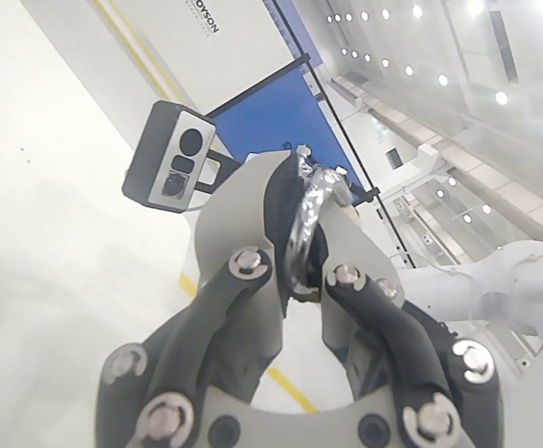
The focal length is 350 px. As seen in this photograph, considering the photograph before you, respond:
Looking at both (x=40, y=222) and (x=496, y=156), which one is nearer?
(x=40, y=222)

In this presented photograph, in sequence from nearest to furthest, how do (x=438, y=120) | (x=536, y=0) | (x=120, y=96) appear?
(x=120, y=96), (x=536, y=0), (x=438, y=120)

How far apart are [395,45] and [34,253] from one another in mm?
9577

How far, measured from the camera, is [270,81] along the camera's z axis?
2.980 metres

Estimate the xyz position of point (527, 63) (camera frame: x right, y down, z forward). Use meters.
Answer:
(4.197, -2.630, 5.080)

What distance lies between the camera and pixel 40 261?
1.209 ft

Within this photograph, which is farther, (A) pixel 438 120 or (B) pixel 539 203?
(A) pixel 438 120

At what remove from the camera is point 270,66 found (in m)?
2.893

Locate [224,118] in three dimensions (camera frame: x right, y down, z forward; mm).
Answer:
(-425, -952, 3166)

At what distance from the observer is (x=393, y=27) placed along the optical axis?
25.596 feet

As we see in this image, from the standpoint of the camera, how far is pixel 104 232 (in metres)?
0.479

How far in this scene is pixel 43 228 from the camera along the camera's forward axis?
389 millimetres

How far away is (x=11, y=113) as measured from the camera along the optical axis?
41.6cm

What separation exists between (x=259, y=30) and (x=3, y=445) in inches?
118.12

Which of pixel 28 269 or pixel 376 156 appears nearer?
pixel 28 269

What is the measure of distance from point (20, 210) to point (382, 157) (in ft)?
30.732

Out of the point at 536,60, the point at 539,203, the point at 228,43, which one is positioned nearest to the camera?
the point at 228,43

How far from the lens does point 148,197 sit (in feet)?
0.739

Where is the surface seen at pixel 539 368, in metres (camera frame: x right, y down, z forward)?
(0.322, 0.177, 0.398)

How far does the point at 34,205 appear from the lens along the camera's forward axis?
1.284 ft

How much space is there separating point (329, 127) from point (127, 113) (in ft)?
5.682

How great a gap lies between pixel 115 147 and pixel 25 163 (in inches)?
8.12

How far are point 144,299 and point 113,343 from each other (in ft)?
0.303
